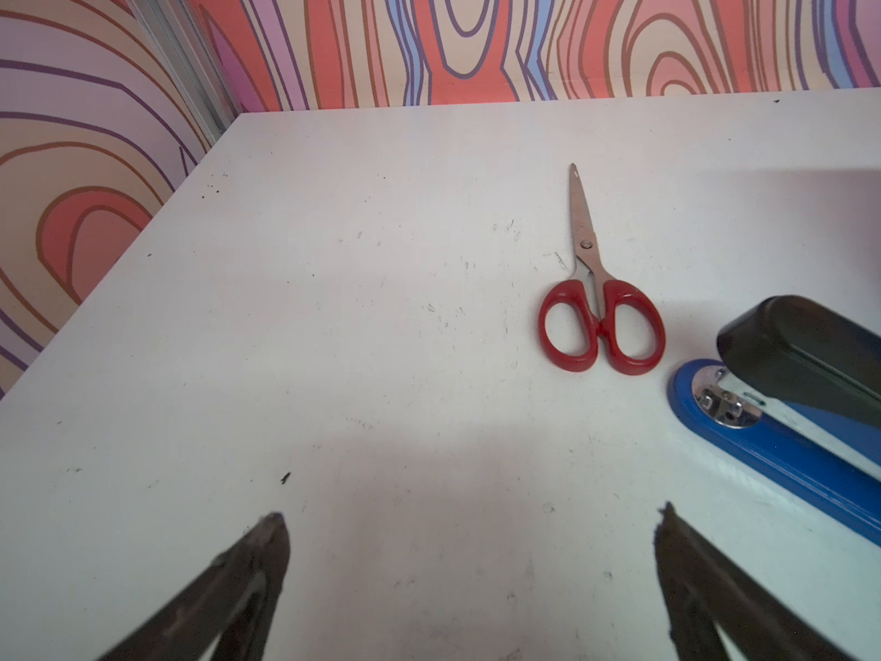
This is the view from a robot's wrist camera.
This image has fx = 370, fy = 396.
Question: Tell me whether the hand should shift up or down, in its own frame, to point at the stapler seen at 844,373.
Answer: Move up.

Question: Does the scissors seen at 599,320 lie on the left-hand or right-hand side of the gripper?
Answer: I'm going with right.

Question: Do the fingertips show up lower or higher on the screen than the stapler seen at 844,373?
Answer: In the image, the fingertips appear lower than the stapler seen at 844,373.

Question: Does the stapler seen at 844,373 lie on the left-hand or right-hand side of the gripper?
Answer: I'm going with right.

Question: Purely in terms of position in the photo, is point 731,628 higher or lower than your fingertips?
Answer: Point 731,628 is lower in the photo.

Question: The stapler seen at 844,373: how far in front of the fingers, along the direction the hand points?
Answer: About 34 millimeters along the axis.

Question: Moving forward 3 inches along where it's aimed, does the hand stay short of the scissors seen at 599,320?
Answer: yes

